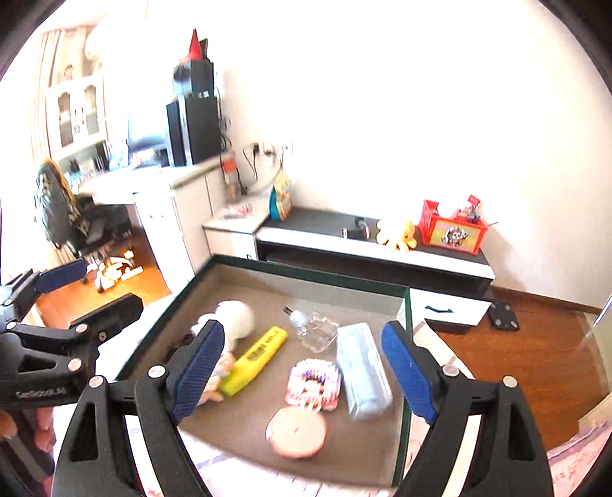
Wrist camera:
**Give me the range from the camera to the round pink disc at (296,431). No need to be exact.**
15 cm

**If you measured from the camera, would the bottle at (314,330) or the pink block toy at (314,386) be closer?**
the pink block toy

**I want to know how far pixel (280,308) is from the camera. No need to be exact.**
32 cm

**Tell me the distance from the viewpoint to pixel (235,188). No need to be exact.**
128 cm

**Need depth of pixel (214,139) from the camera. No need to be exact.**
111 cm

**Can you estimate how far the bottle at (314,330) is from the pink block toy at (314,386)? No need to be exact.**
9 cm

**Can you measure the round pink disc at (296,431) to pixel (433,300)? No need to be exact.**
106 cm

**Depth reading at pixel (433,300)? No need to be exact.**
100 cm

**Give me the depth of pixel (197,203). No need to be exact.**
107 cm

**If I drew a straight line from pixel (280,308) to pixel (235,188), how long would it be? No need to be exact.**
113 cm

